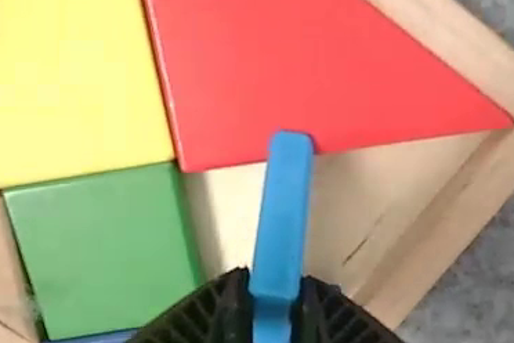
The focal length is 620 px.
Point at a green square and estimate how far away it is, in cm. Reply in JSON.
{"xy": [104, 239], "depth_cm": 13.2}
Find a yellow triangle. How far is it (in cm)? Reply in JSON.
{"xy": [33, 87], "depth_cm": 12.3}
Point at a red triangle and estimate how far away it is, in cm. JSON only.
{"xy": [267, 43], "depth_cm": 12.1}
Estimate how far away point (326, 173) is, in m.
0.14
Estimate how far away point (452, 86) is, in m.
0.12
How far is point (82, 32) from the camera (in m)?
0.12
